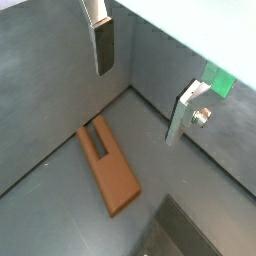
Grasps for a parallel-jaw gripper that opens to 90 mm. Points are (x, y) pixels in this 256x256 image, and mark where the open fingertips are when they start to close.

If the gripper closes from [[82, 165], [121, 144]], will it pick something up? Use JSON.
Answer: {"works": true}

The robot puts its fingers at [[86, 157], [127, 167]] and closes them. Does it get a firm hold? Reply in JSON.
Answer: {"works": false, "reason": "too_narrow"}

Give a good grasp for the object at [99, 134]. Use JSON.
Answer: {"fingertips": [[86, 176], [124, 149]]}

